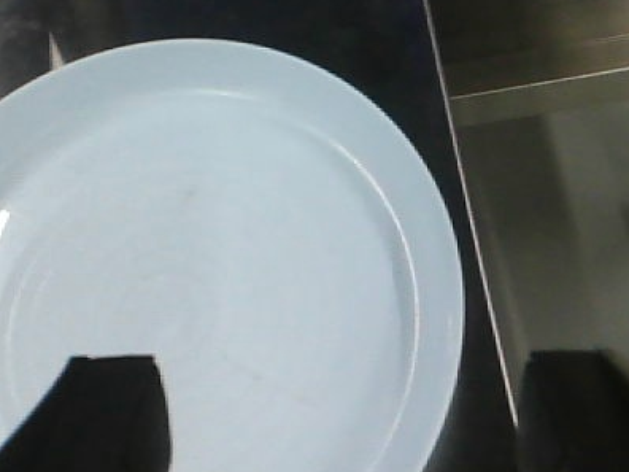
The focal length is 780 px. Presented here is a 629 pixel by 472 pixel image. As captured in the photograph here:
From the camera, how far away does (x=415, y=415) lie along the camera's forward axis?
22.2 cm

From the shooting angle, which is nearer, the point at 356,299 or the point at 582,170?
the point at 356,299

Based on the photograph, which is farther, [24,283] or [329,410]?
[24,283]

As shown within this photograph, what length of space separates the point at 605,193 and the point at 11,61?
93.8cm

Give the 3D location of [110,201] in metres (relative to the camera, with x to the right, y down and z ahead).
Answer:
(-0.069, -0.012, 0.272)

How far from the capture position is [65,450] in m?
0.092

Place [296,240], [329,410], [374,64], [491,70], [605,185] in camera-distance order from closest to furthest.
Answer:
[329,410]
[296,240]
[374,64]
[491,70]
[605,185]

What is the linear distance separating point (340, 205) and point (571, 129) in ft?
3.151

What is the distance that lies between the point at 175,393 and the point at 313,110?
0.100 metres

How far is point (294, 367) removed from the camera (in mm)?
241

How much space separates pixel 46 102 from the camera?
0.274 metres

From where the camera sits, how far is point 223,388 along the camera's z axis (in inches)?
9.53

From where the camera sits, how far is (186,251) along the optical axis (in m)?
0.261

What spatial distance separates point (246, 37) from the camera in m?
0.294

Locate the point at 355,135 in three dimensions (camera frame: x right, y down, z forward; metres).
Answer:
(0.013, -0.033, 0.257)

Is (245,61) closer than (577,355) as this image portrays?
No

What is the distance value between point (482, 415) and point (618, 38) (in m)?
0.595

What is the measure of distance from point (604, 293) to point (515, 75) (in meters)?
0.426

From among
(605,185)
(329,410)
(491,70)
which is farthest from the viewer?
(605,185)

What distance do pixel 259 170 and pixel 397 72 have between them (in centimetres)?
6.0

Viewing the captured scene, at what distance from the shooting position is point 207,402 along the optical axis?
24.1 centimetres

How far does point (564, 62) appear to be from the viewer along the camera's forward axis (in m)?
0.723

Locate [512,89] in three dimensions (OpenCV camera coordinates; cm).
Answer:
(17.9, -13.2, 71.0)
